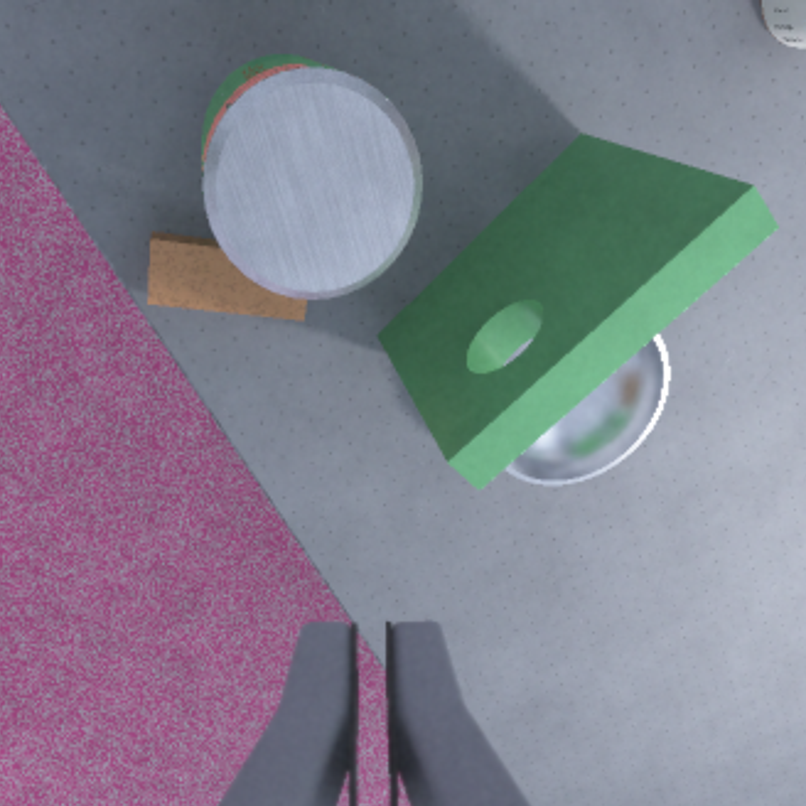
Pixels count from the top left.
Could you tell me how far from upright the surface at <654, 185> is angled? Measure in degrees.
0
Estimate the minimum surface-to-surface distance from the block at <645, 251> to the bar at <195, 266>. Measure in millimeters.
42
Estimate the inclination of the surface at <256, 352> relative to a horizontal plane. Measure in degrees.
0
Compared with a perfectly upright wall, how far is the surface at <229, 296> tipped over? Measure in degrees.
90
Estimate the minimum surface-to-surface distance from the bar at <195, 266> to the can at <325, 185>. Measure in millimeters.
8
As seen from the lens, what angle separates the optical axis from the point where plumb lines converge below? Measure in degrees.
29
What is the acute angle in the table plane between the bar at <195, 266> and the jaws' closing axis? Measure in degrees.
11
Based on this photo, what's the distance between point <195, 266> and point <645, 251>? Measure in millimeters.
195
